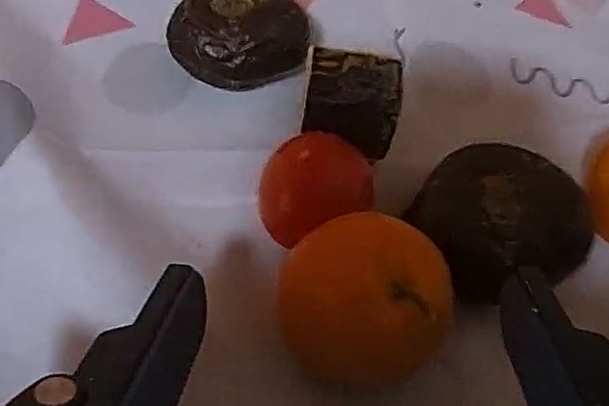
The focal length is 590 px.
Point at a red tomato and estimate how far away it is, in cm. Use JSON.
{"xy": [315, 189], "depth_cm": 14.1}
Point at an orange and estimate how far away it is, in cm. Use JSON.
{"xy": [365, 296], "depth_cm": 11.3}
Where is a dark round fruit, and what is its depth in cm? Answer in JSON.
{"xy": [504, 223], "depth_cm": 14.1}
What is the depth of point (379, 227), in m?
0.123
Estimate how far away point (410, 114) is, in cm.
19.3
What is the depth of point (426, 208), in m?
0.148
